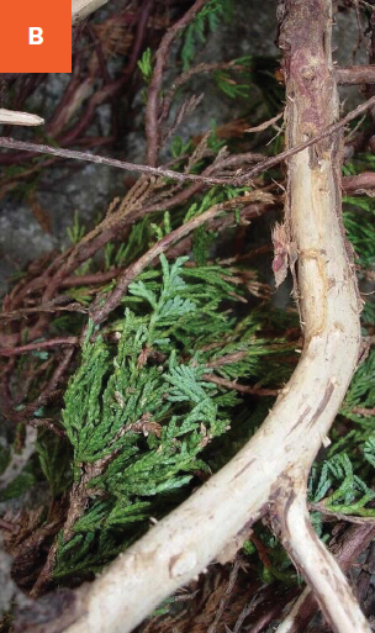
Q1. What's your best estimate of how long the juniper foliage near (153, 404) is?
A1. around 11.0 cm

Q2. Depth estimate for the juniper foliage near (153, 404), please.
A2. around 32.6 cm

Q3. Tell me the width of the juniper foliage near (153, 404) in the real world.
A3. around 5.3 cm

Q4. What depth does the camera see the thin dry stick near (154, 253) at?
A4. around 34.2 cm

